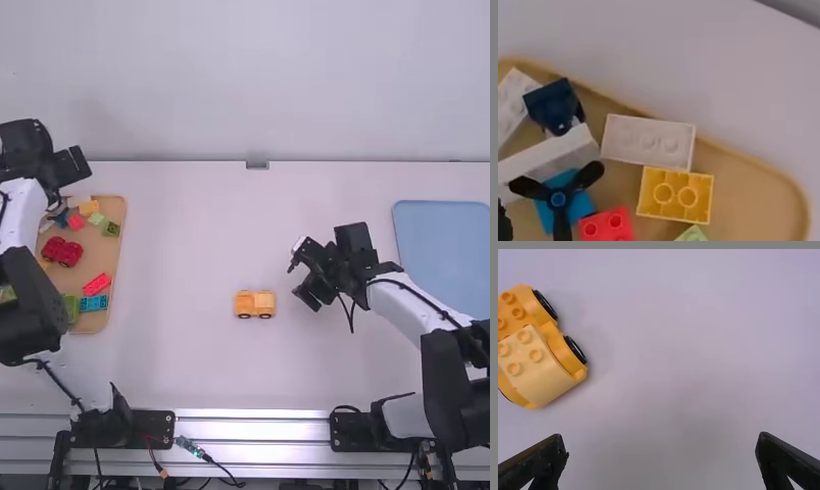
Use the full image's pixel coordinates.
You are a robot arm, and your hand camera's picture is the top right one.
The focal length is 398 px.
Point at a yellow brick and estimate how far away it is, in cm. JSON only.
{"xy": [677, 194], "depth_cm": 26.6}
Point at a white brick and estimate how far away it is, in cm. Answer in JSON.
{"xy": [649, 142], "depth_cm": 28.3}
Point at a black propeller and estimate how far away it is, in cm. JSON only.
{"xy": [560, 194], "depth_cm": 25.7}
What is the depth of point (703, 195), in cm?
26.7
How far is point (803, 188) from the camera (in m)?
0.296
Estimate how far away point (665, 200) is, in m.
0.264
